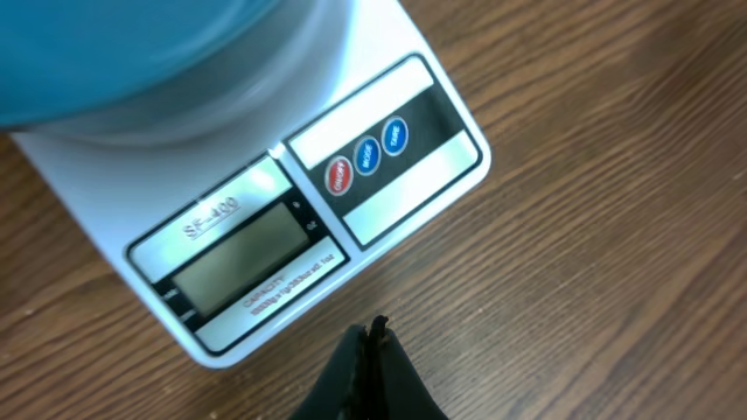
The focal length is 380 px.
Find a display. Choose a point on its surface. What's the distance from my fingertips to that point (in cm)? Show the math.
Where the fingertips would meet: pixel (371, 345), depth ~ 9.5 cm
Display: pixel (237, 264), depth ~ 14.8 cm
Ahead = object depth - fingertip depth = 14.8 - 9.5 = 5.3 cm
Right of the fingertips ~ -5.3 cm
Down from the fingertips ~ -1.3 cm
Total distance = sqrt(ahead**2 + right**2 + down**2) = sqrt(5.3**2 + (-5.3)**2 + (-1.3)**2) = 7.6 cm
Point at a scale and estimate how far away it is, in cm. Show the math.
Location: (237, 219)
Opposite edges: (109, 262), (418, 30)
Apparent size = sqrt((418 - 109)**2 + (262 - 30)**2) = 386 px
True size ~ 15.1 cm
Distance from the camera = focal length * true size / apparent size = 380 * 15.1 / 386 = 14.9 cm
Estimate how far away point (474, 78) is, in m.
0.183
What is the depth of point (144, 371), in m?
0.160
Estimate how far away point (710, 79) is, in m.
0.199
